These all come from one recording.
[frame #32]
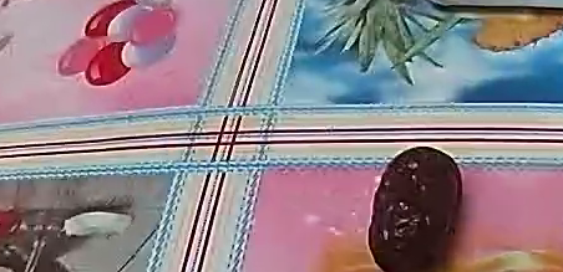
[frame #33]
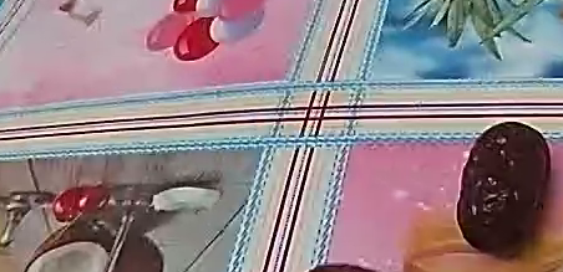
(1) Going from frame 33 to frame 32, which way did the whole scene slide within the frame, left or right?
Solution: Left.
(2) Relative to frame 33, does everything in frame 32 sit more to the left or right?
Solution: Left.
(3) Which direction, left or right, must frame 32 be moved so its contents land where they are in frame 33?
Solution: Right.
